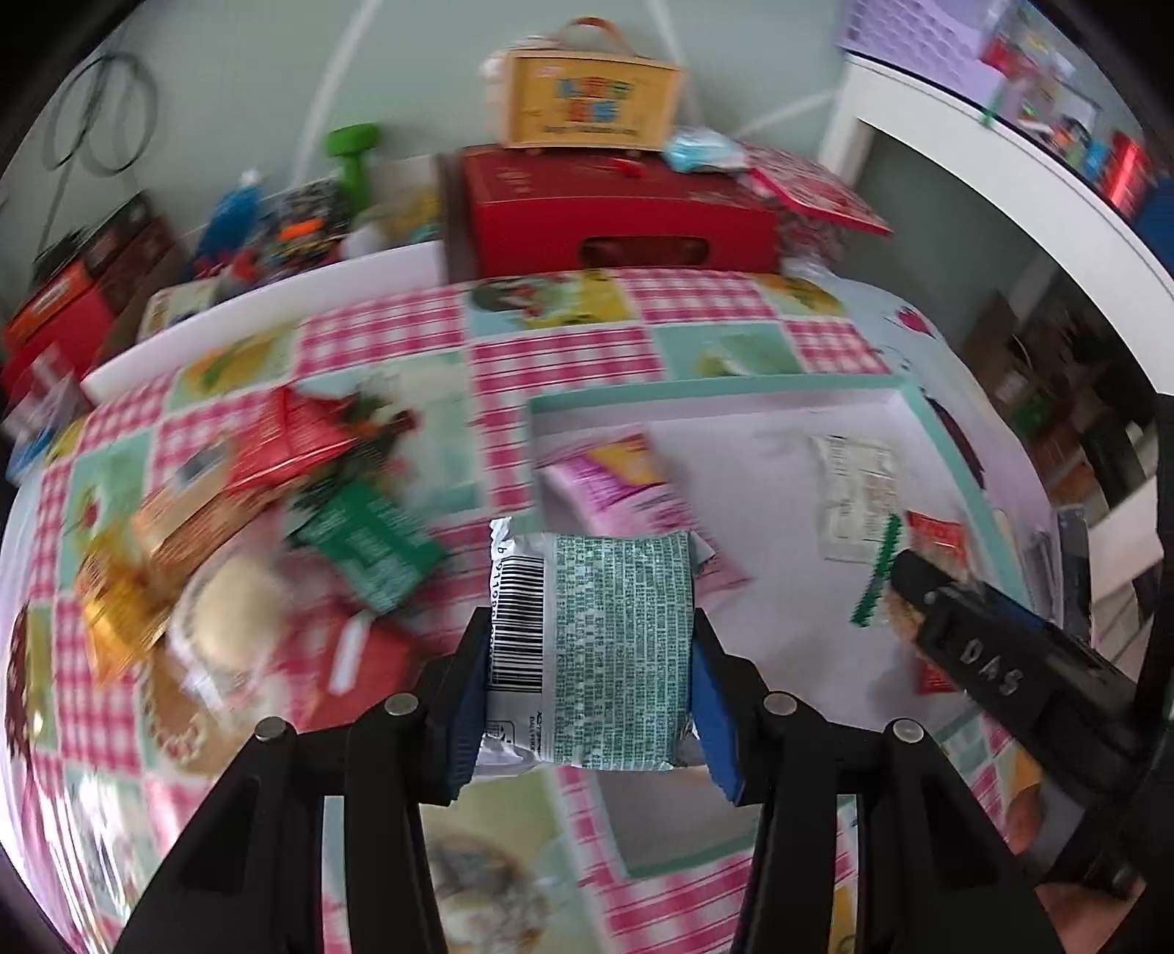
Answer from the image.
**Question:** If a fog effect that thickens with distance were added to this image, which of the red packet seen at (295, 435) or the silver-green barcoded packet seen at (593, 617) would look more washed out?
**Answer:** the red packet

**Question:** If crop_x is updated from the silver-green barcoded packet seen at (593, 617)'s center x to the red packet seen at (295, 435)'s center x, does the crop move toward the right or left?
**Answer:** left

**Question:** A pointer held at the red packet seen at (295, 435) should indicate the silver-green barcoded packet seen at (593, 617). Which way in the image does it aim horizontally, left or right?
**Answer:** right

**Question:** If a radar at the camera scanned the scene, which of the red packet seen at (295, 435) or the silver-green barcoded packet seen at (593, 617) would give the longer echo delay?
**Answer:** the red packet

